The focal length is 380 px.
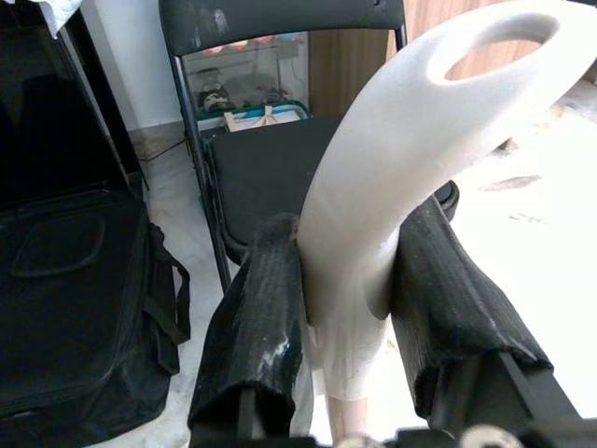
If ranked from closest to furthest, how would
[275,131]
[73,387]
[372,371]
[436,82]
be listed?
[436,82] → [372,371] → [73,387] → [275,131]

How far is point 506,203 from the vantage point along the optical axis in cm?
126.2

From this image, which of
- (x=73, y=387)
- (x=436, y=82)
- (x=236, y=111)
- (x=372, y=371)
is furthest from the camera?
(x=236, y=111)

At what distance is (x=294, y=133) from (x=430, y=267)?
0.780m

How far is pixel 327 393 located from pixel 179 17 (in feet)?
2.211

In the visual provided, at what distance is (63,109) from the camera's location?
33.58 inches

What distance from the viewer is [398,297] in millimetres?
71

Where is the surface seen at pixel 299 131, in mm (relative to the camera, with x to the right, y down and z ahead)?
(3, -189, 824)

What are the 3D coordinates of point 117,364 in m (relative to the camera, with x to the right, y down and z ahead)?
(-0.294, 0.237, 0.610)

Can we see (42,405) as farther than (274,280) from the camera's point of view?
Yes

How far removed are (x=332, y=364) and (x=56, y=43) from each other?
2.994ft

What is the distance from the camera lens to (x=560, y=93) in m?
0.064

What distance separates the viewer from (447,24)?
66 millimetres

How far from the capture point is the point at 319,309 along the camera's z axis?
0.080 metres

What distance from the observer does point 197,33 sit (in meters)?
0.640

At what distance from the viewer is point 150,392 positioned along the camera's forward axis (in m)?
0.740

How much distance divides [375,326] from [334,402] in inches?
1.66

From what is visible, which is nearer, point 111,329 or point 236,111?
point 111,329

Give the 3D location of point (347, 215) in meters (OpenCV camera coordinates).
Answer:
(0.008, 0.000, 0.063)

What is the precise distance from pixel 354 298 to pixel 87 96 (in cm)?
94.8

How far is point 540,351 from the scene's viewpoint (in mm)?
66

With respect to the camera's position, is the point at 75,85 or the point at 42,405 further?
the point at 75,85

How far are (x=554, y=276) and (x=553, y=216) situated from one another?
275 millimetres
